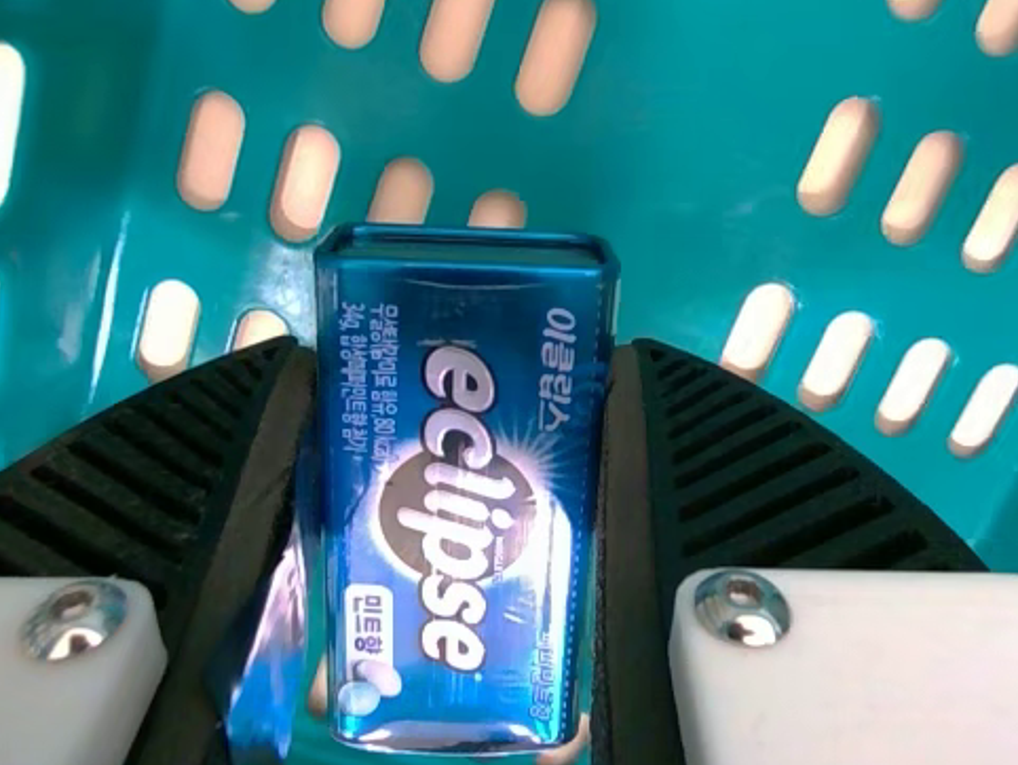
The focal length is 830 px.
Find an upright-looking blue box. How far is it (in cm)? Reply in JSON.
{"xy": [465, 339], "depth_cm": 10.8}
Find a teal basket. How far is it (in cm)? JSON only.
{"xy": [850, 58], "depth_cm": 14.8}
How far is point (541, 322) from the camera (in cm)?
10.8
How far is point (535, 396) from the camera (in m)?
0.11
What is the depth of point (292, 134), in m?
0.15
